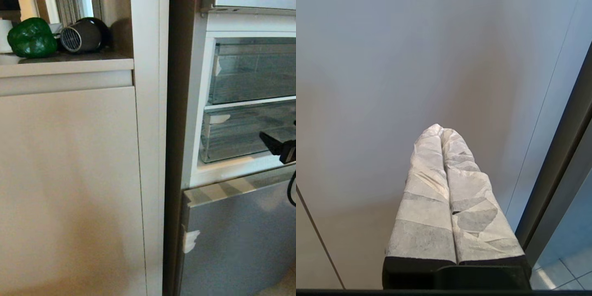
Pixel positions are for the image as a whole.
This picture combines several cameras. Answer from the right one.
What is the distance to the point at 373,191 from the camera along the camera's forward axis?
478 mm

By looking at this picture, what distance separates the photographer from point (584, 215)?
77.2 cm

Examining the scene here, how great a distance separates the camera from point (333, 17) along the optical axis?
0.915 ft

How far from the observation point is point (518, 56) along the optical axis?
41.9cm

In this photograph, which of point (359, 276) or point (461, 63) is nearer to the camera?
point (461, 63)

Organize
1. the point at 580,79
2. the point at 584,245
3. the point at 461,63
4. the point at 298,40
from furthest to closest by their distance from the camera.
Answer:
the point at 584,245, the point at 580,79, the point at 461,63, the point at 298,40

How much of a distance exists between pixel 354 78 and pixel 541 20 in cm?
27.6

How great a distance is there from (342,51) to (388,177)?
23.6 cm

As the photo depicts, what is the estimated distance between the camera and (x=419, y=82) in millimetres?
375

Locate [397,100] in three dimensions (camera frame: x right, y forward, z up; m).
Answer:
(-0.068, 0.379, 0.068)

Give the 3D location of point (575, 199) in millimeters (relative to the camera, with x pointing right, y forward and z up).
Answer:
(316, 678, -126)

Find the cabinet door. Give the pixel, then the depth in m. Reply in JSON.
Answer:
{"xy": [358, 102], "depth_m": 0.357}

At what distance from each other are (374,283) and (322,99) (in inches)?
22.01

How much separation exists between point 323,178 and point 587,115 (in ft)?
1.723

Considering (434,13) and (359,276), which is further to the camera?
(359,276)

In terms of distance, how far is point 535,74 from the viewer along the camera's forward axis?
0.464 metres

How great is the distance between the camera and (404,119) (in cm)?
40.5

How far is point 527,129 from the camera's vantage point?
0.564 m
